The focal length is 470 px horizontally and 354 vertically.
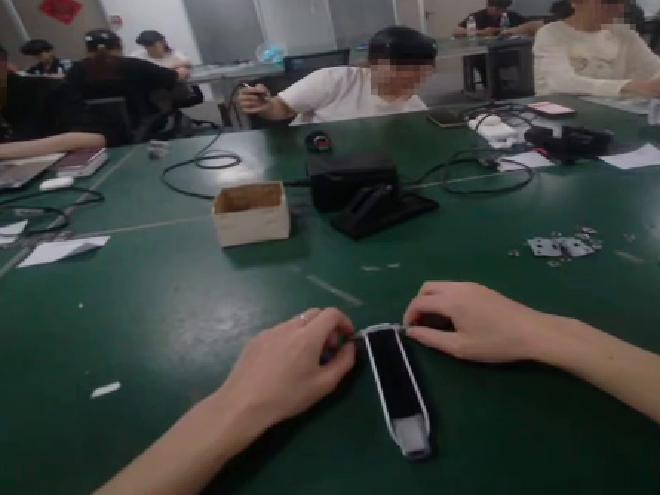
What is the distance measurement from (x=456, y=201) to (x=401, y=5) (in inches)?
214.66

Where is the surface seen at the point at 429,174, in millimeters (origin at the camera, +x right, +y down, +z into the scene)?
(185, -177, 845)

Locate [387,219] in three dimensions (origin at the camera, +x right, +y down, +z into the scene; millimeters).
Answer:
(84, -54, 676)

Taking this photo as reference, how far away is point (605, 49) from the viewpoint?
134.4 centimetres

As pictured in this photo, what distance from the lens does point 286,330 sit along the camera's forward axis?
42.9cm

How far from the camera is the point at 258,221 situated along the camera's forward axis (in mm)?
666

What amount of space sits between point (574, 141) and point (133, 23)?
20.486 ft

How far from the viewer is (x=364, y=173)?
2.336 feet

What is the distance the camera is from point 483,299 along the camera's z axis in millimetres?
418

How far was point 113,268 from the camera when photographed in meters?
0.70

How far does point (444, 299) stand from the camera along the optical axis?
0.43 metres

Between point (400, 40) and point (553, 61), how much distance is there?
62.0 cm

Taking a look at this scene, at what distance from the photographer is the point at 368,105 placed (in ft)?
4.39

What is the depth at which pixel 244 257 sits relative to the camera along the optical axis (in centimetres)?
68.3

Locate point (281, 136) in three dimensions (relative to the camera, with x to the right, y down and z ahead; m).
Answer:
(-0.136, -0.403, 1.263)
